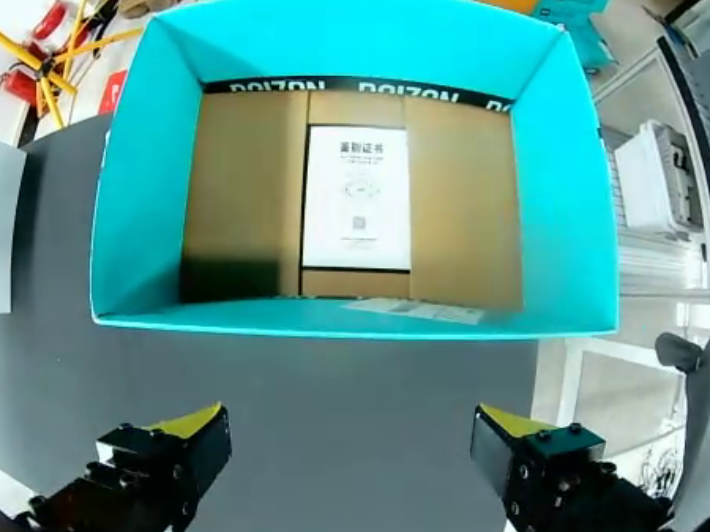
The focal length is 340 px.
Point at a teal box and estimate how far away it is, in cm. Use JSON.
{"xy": [149, 158], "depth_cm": 25.0}
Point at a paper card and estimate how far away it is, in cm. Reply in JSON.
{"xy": [355, 198], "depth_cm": 34.9}
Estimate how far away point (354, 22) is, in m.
0.234
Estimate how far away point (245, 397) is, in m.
0.349
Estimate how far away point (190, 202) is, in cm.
34.3
